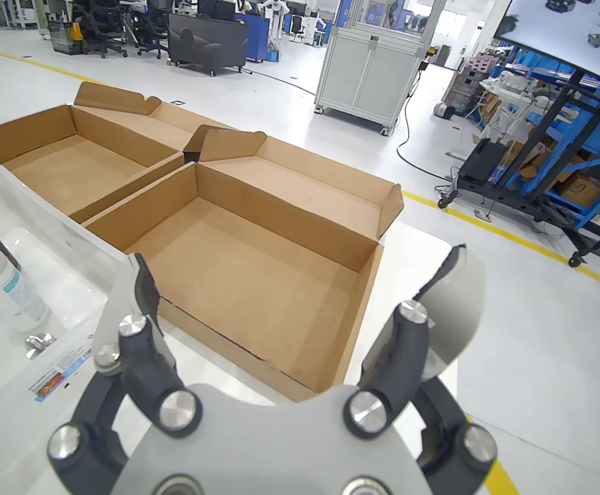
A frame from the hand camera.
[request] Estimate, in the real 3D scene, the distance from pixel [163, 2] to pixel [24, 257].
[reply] About 4.57 m.
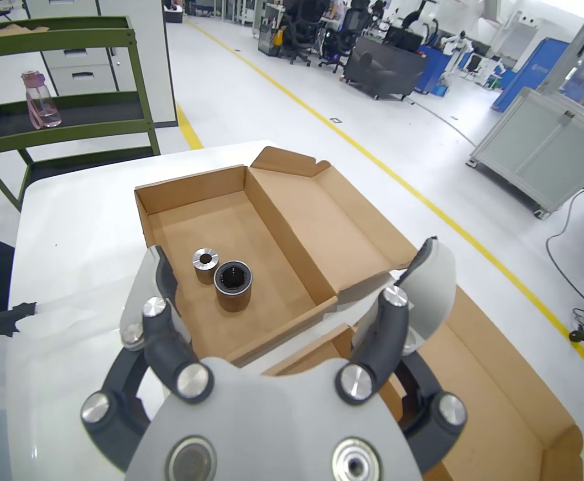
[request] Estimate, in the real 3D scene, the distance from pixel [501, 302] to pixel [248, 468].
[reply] About 1.67 m.
